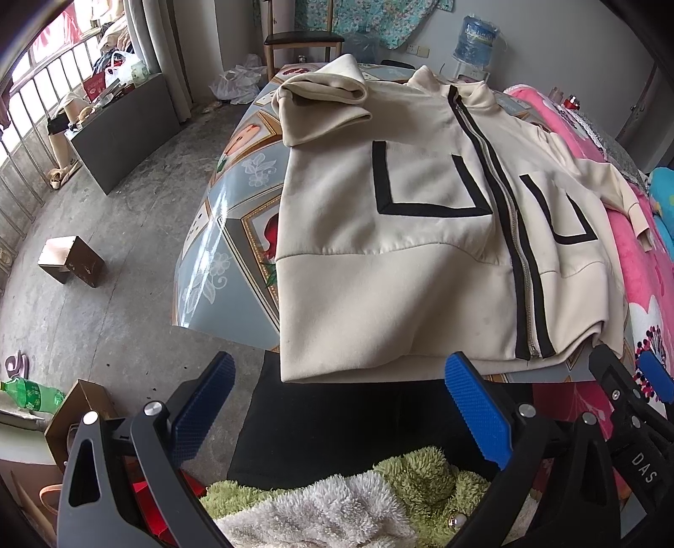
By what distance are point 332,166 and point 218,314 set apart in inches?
7.17

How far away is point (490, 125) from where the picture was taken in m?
0.322

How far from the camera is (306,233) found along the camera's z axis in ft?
0.670

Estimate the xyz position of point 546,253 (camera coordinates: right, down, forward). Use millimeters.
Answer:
(231, -34, 215)

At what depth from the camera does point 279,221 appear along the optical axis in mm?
211

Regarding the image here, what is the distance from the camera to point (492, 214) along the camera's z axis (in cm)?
21.8

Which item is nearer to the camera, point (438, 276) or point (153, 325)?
point (438, 276)

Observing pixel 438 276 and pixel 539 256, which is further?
pixel 539 256

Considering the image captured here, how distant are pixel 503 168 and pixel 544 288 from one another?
18.1cm

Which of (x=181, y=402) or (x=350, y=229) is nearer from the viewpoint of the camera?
(x=181, y=402)

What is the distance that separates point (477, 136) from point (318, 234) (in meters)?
0.308

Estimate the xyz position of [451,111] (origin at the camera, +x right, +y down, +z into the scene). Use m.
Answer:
(0.192, -0.291, 0.334)

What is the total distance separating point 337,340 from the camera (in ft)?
0.559

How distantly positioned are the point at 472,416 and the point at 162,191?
1.187 m

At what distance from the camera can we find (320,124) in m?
0.255

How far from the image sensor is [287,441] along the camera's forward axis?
0.664 ft

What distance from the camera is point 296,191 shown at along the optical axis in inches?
9.01

